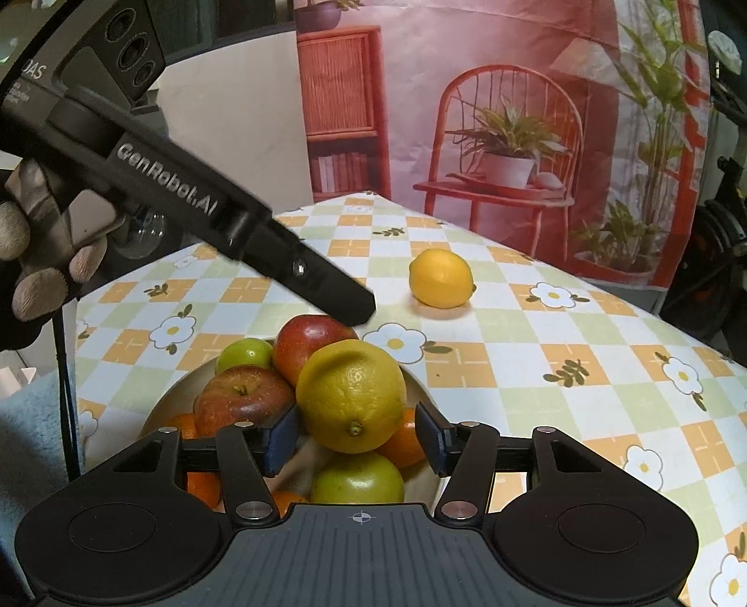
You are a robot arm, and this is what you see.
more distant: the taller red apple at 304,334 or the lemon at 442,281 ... The lemon
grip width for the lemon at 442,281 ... 0.061 m
